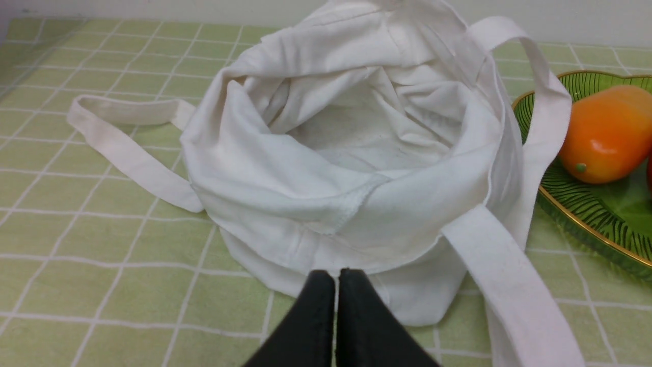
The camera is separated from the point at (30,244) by 29.0 cm.
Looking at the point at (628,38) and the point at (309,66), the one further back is the point at (628,38).
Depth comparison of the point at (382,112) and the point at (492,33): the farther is the point at (382,112).
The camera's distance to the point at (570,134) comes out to 32.3 cm.
